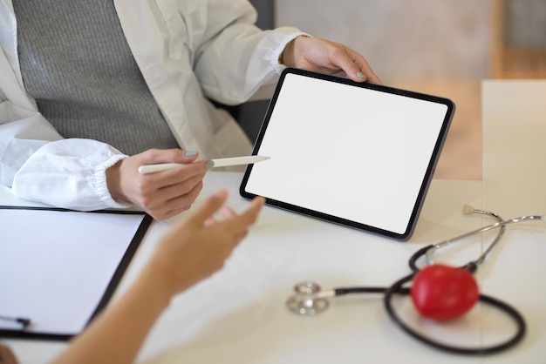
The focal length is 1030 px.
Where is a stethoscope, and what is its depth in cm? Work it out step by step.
Position in the image: (321, 302)
Edges: (286, 306), (544, 220)
Apparent span = √((544 − 286)² + (306 − 220)²) = 272 px
True span ≈ 31.7 cm
Depth = focal length × true span ÷ apparent span = 1030 × 31.7 ÷ 272 = 120.0 cm
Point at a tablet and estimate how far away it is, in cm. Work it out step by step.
Position in the image: (348, 151)
Edges: (254, 147), (437, 158)
Apparent span = √((437 − 254)² + (158 − 147)²) = 183 px
True span ≈ 24.7 cm
Depth = focal length × true span ÷ apparent span = 1030 × 24.7 ÷ 183 = 139.0 cm
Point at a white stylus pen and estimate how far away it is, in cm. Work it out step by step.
Position in the image: (208, 165)
Edges: (139, 170), (268, 158)
Apparent span = √((268 − 139)² + (170 − 158)²) = 130 px
True span ≈ 16.9 cm
Depth = focal length × true span ÷ apparent span = 1030 × 16.9 ÷ 130 = 133.9 cm
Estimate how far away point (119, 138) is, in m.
1.64
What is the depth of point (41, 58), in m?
1.53
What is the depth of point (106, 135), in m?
1.63
